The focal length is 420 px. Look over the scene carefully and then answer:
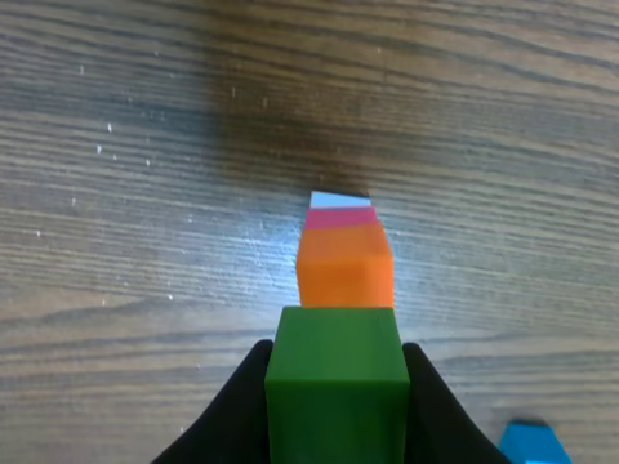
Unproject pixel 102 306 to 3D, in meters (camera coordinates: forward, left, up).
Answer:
(0.210, 0.100, -0.036)

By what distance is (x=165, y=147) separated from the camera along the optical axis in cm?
18.2

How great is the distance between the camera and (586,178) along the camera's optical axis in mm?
178

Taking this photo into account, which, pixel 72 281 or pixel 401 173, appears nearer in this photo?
pixel 401 173

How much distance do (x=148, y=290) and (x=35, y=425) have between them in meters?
0.112

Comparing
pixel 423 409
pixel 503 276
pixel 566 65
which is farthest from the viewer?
pixel 503 276

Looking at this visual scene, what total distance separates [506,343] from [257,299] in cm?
12.7

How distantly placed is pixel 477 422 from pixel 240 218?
17.0 centimetres

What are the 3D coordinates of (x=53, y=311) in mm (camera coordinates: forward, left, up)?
(212, 124, -39)

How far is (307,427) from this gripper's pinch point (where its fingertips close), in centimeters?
3.3

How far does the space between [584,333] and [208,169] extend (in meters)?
0.199

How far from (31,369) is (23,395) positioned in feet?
0.060

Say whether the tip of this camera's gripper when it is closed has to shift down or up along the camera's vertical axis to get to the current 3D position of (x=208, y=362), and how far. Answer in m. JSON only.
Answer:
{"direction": "down", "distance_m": 0.036}

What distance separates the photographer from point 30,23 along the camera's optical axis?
16.9 cm

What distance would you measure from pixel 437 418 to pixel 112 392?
0.700 ft

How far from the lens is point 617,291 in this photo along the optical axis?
19.5 centimetres

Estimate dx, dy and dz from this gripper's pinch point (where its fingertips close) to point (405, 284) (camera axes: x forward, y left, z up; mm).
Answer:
(100, -40, 7)

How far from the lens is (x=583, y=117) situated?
0.169 metres

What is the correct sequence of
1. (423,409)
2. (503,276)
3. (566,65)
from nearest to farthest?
(423,409), (566,65), (503,276)

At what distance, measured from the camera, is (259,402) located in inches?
2.72

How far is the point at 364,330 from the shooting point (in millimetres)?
84

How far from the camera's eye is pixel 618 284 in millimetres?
194

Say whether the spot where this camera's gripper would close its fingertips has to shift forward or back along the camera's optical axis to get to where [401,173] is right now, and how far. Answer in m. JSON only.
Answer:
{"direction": "forward", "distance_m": 0.082}

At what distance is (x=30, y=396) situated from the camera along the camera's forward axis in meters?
0.231

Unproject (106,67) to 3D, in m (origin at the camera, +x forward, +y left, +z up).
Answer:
(0.173, 0.080, 0.065)

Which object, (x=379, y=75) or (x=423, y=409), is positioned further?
(x=379, y=75)

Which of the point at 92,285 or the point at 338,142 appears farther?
the point at 92,285
